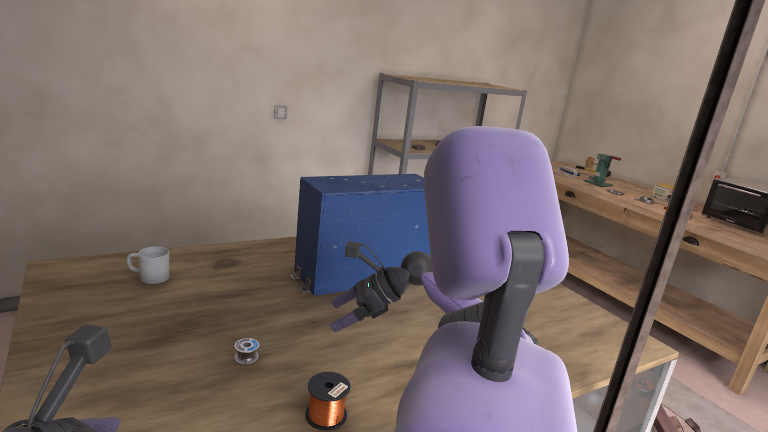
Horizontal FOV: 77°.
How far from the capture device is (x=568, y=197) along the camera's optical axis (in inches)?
150.29

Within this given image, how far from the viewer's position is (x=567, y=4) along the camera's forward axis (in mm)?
4073

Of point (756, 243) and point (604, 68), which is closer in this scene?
point (756, 243)

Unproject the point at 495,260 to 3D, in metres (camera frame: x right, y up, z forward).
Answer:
(0.089, -0.036, 0.388)

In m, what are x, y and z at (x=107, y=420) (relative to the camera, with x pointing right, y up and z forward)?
(-0.281, -0.208, 0.493)

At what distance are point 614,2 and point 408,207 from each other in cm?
359.7

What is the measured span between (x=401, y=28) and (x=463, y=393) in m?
3.320

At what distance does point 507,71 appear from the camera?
13.119 feet

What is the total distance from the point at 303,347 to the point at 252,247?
579 millimetres

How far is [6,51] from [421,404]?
2893 millimetres

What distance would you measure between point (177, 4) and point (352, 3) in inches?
42.24

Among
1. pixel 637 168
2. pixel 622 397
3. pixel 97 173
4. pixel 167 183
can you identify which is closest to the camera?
pixel 622 397

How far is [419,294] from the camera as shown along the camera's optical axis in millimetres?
1440

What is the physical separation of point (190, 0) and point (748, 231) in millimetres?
3569

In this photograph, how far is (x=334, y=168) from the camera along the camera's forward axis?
350.8 centimetres

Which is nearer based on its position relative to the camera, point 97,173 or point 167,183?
point 97,173

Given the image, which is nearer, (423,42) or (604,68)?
(423,42)

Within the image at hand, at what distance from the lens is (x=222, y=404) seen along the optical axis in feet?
3.038

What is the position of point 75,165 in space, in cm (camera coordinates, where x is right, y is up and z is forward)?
(-171.2, 28.0, 269.3)

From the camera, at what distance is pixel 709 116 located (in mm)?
863

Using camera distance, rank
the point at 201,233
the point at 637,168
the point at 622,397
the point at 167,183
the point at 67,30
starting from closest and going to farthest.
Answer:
1. the point at 622,397
2. the point at 67,30
3. the point at 167,183
4. the point at 201,233
5. the point at 637,168

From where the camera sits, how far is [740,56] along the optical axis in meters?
0.804

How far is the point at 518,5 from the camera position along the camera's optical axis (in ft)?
12.546
